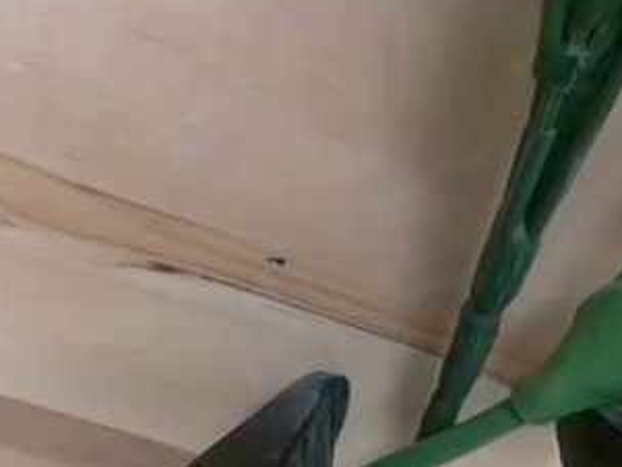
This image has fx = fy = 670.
<question>depth from camera for the point at (220, 44)</question>
<answer>It's about 2.8 in away.</answer>
<question>So how far away from us is the point at (32, 151) in this picture?</question>
<answer>It's 3.2 in away.</answer>
<question>Estimate the real-world distance between the point at (561, 360) and the point at (32, 151).</question>
<answer>I'd say 2.7 in.</answer>
<question>Compute the depth of the point at (58, 73) in camera coordinates.</question>
<answer>That's 2.9 in.</answer>
<question>Where along the depth axis is the point at (296, 56), counting from the camera?</question>
<answer>It's about 2.8 in away.</answer>
<question>Length of the straight line joining the point at (58, 73) and the point at (3, 94)?</question>
<answer>I'd say 0.3 in.</answer>
